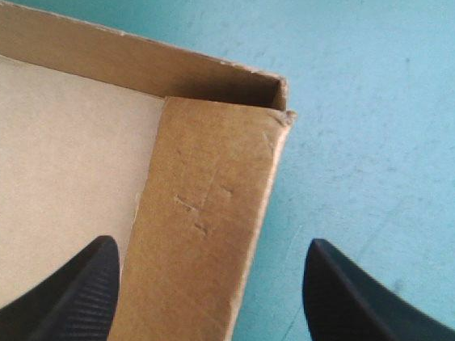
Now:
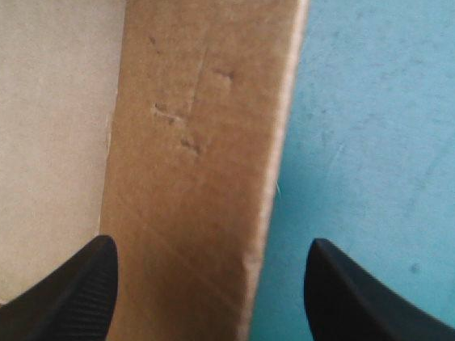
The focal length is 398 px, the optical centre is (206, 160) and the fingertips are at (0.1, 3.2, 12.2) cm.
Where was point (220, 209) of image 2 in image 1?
[218, 271]
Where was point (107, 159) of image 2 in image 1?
[134, 225]
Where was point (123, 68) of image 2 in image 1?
[153, 163]
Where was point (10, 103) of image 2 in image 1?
[52, 172]
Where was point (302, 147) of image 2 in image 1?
[273, 224]
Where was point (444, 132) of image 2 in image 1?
[374, 222]
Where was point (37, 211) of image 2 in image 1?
[63, 257]
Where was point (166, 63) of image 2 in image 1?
[188, 171]
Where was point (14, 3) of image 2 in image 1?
[65, 98]
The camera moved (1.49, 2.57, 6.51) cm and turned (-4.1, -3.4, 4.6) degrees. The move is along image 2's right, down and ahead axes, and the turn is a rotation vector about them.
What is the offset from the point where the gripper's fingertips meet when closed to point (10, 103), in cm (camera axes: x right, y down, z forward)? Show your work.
In image 1: (52, 172)
Lens distortion: small
Without the rotation = (52, 172) rotated by (4.1, 3.4, -4.6) degrees = (79, 155)
Disparity in x = 79 − 10 = 69 px
Pixels from centre = 79 − 206 = -127 px
Depth = (focal length × move right − pixels from centre × move ahead) ÷ disparity = (398 × 1.49 − (-127) × 6.51) ÷ 69 = (593.02 − (-826.77)) ÷ 69 = 1419.79 ÷ 69 = 20.6 cm
Right of the camera ≈ -10.0 cm
Down from the camera ≈ -2.9 cm
Offset = (right, down, depth) − fingertips = (-10.0, -2.9, 20.6) − (0.1, 3.2, 12.2) = (-10.1, -6.1, 8.4) cm
Between the fingers? no
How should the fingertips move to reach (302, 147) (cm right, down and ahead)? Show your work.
In image 1: (273, 224)
Lens distortion: small
Without the rotation = (273, 224) rotated by (4.1, 3.4, -4.6) degrees = (301, 189)
Disparity in y = 189 − 147 = 42 px
Pixels from centre = 189 − 160 = 29 px
Depth = (focal length × move down − pixels from centre × move ahead) ÷ disparity = (398 × 2.57 − 29 × 6.51) ÷ 42 = (1022.86 − 188.79) ÷ 42 = 834.07 ÷ 42 = 19.9 cm
Right of the camera = (x − centre x) × depth ÷ focal length = (302 − 206) × 19.9 ÷ 398 = 4.8 cm
Down from the camera = (y − centre y) × depth ÷ focal length = (147 − 160) × 19.9 ÷ 398 = -0.7 cm
Offset = (right, down, depth) − fingertips = (4.8, -0.7, 19.9) − (0.1, 3.2, 12.2) = (4.7, -3.9, 7.7) cm
Between the fingers? no
